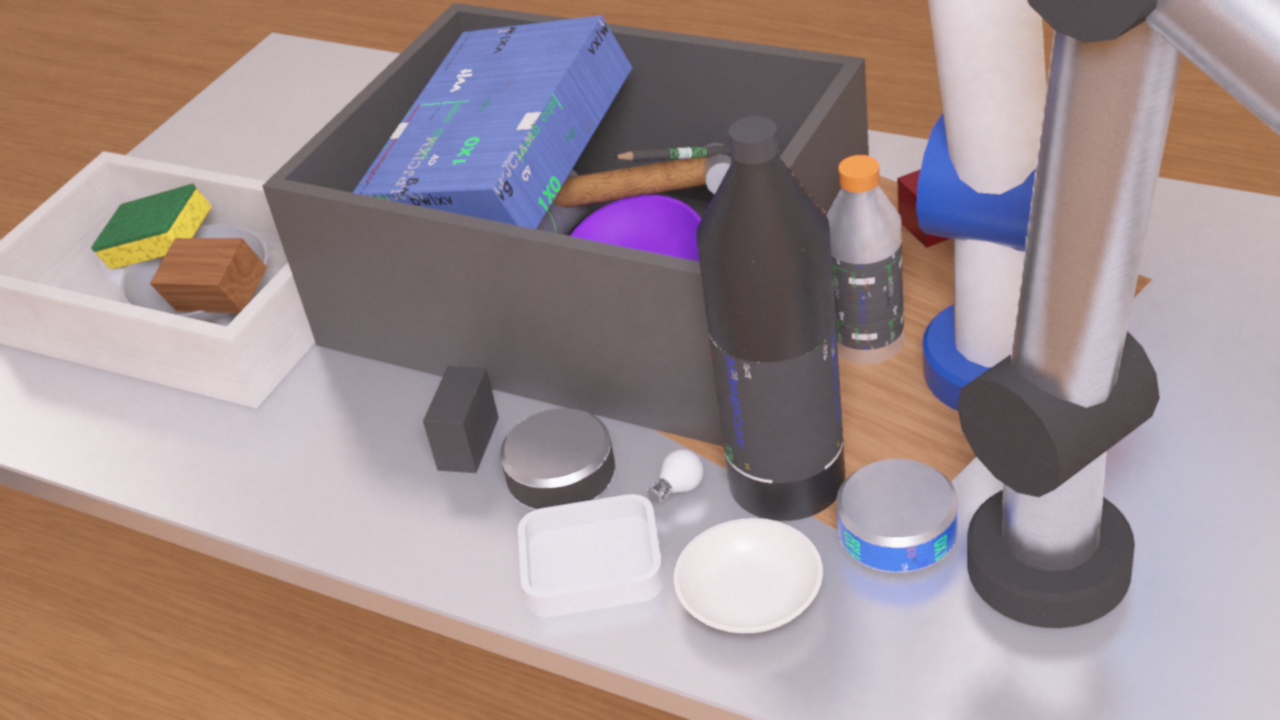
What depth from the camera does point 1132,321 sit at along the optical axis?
130.1cm

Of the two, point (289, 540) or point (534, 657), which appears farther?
point (289, 540)

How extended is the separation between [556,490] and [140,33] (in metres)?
2.76

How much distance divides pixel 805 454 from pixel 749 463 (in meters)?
0.04

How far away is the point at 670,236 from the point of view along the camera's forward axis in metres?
1.36

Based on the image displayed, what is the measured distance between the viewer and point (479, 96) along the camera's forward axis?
1.33 metres

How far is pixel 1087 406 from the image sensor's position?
0.98m

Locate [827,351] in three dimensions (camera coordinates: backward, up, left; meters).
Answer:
(-1.102, 0.006, -0.127)

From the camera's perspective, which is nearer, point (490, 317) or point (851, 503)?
point (851, 503)

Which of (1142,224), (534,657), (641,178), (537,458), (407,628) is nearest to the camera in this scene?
(1142,224)

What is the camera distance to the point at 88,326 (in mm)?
1390

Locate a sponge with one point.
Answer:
(150, 226)

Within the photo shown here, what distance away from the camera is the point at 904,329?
1.33 m

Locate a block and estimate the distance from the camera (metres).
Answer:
(208, 275), 1.367 metres

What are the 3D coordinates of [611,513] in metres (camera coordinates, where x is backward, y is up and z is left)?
(-1.201, -0.114, 0.021)

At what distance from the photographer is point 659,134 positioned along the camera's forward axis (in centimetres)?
146.6

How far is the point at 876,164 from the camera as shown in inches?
47.72

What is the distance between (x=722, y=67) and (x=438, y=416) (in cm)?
39.7

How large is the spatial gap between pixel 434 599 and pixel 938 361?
1.378 ft
